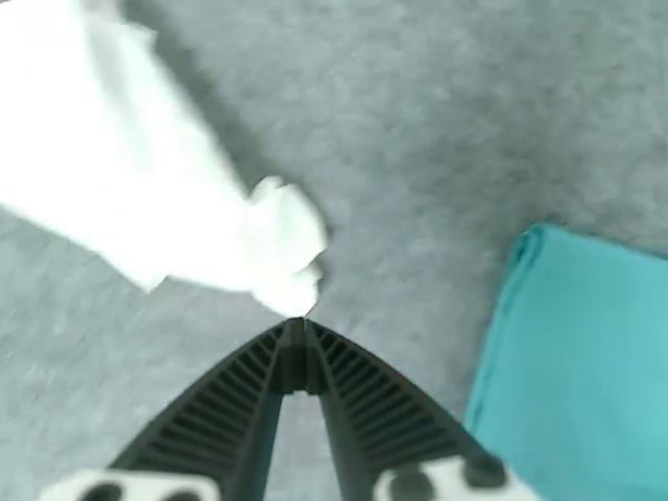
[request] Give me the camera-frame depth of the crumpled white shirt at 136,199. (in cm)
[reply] Roughly 21.6 cm
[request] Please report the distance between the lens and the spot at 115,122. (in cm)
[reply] Roughly 21.0 cm
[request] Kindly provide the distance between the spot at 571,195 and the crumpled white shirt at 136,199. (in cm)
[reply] Roughly 22.2 cm
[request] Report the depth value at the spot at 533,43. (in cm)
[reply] Roughly 25.3 cm
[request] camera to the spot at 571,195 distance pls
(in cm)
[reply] Roughly 25.6 cm
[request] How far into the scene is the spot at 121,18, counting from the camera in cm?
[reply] Roughly 23.4 cm
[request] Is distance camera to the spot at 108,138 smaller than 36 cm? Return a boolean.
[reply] True
